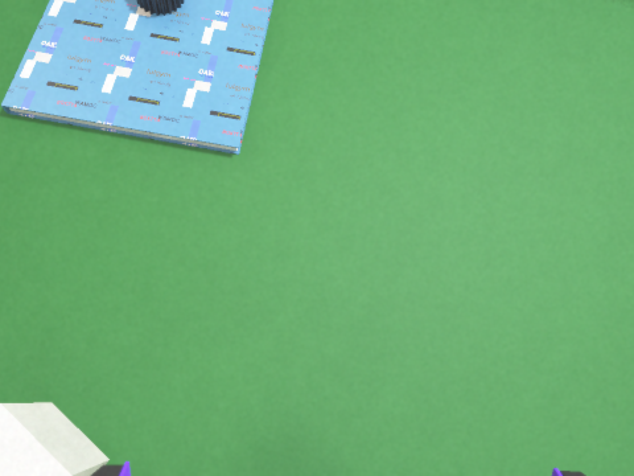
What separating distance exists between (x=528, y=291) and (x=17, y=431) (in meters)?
0.284

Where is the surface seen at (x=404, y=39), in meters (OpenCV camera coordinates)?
(0.067, -0.153, 0.347)

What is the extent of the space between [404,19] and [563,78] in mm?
129

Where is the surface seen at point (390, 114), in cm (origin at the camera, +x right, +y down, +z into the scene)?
(5.1, -8.8, 32.1)

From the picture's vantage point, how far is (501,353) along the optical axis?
27.2 cm

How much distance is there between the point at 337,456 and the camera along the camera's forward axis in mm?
239

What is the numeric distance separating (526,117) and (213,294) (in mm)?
258

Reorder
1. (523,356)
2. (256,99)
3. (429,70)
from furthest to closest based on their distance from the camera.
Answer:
(429,70)
(256,99)
(523,356)

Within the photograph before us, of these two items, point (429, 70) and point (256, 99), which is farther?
point (429, 70)

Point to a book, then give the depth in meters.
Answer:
(145,69), 0.295 meters

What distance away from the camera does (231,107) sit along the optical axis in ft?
0.964

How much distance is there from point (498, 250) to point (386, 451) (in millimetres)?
143

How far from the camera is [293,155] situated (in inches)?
11.75

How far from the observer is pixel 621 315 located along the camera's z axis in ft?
0.957

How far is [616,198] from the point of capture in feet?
1.056

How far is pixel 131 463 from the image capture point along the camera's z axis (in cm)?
22.3

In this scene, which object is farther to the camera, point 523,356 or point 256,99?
point 256,99

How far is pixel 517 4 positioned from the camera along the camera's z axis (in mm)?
376
